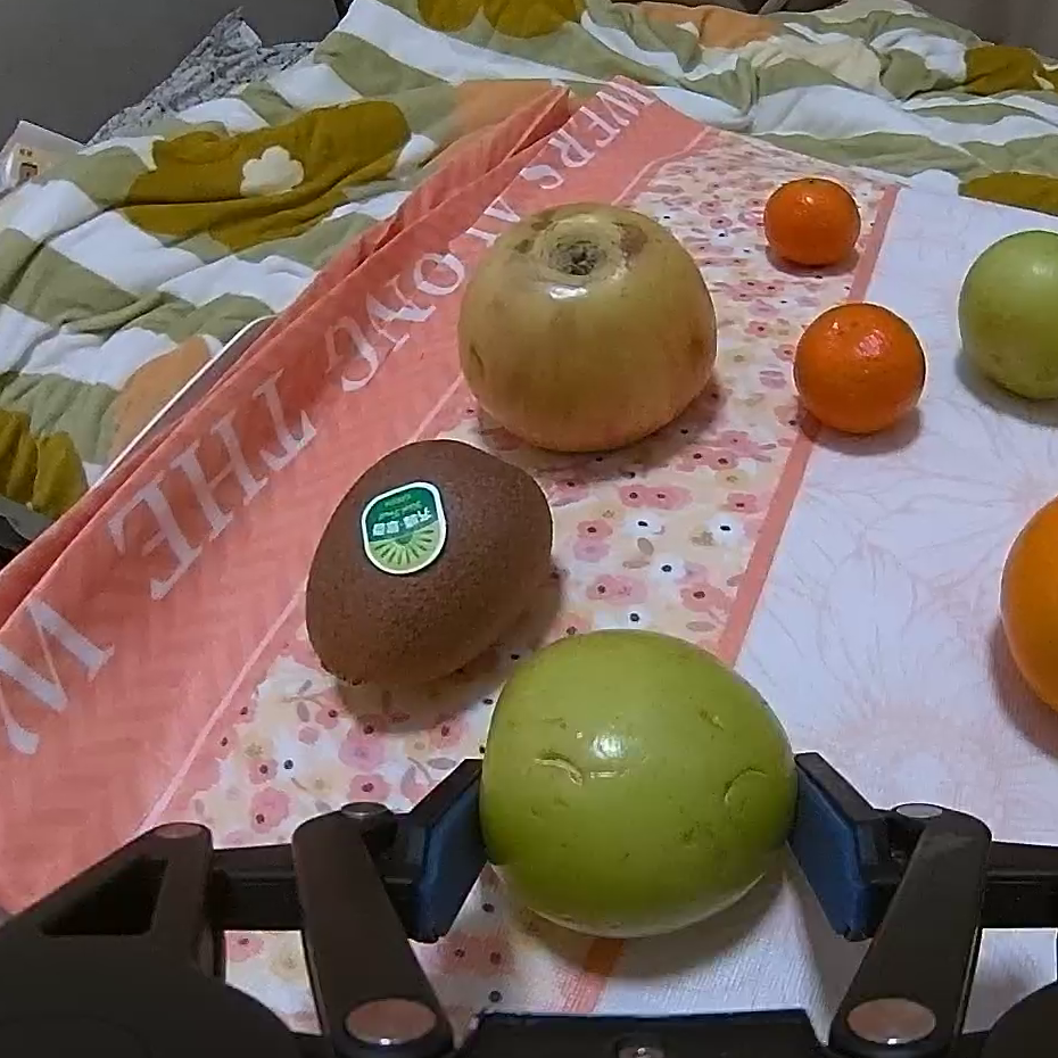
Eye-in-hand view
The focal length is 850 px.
If this photo were cut into a left photo and a right photo, which one, left or right, would the green apple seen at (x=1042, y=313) mostly be missing from? left
Which way, left or right in the camera's view, would the round green apple-like fruit seen at (x=638, y=769) move if kicked on the side turned toward the green apple? left
In a nearest-first ordering of the green apple and the round green apple-like fruit seen at (x=638, y=769) by distance from the camera, would placing the round green apple-like fruit seen at (x=638, y=769) first be wrong or correct? correct
